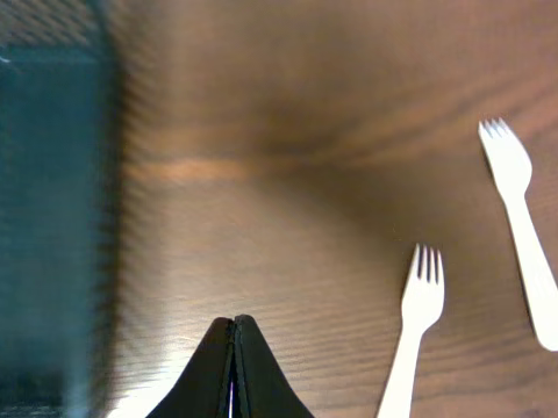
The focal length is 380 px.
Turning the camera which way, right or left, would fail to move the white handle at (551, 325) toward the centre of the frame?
left

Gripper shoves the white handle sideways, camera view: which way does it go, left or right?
right

